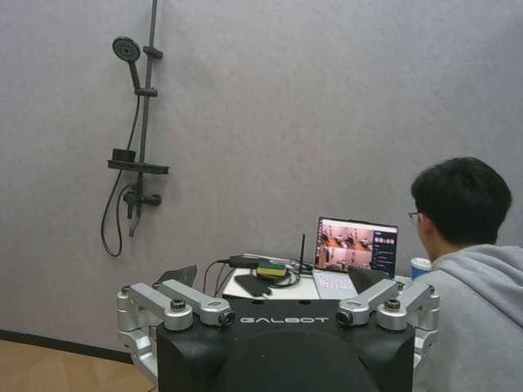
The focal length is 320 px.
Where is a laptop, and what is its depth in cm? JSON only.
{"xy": [349, 245], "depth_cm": 139.3}
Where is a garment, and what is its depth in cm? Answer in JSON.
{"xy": [476, 354], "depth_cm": 56.0}
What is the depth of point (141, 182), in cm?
162.3
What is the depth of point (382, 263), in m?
1.384
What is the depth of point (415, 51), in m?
1.457
